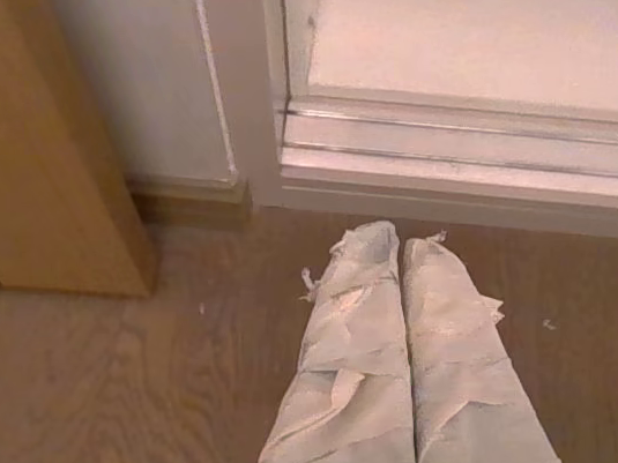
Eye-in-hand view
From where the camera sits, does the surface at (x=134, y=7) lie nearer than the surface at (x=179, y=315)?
yes
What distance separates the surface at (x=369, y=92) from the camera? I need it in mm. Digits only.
792
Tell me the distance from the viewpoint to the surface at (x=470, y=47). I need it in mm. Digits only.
817
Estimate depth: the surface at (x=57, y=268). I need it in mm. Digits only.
691
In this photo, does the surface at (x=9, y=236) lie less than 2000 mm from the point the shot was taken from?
yes
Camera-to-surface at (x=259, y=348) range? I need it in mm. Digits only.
731
